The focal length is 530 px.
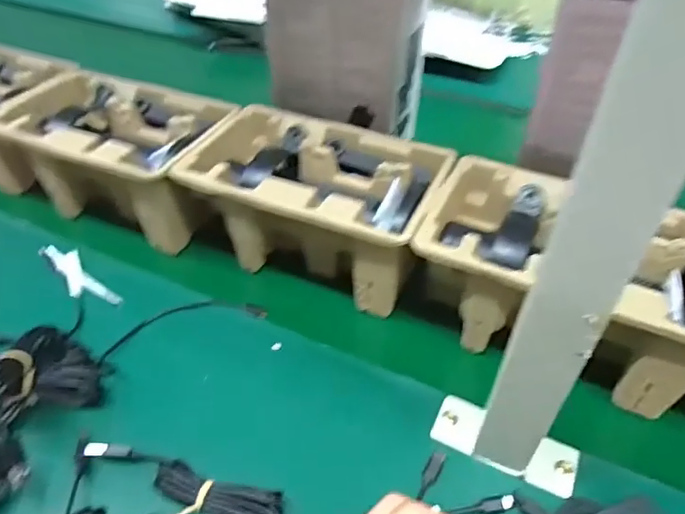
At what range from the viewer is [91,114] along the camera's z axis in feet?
1.899

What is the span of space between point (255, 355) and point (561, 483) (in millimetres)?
249

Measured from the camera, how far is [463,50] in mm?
939

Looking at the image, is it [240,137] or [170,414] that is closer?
[170,414]

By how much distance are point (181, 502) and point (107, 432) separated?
8.0 cm

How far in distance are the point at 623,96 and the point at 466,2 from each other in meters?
0.954

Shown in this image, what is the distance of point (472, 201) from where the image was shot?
1.647ft

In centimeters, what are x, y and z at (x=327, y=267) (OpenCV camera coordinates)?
(-1.5, 1.0, 51.3)

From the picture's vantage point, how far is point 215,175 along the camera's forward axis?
0.467 metres

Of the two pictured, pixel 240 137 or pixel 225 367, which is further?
pixel 240 137

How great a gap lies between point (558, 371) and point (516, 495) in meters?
0.115

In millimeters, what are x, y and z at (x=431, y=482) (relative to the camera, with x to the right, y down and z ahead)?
(62, 157, 372)

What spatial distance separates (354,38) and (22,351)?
0.413 meters

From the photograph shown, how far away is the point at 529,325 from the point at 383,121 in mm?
356

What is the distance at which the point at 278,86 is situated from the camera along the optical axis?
61.2cm

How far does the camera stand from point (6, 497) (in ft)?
1.136

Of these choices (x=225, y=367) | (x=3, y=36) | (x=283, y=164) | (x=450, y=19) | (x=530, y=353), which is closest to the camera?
(x=530, y=353)

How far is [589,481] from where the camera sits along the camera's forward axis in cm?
37.7

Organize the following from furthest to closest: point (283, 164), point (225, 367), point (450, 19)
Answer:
point (450, 19) → point (283, 164) → point (225, 367)

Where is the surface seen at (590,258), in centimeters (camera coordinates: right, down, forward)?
(11.3, 0.1, 24.4)

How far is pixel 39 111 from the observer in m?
0.570

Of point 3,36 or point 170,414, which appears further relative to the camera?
point 3,36

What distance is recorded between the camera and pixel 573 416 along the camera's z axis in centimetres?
43.6
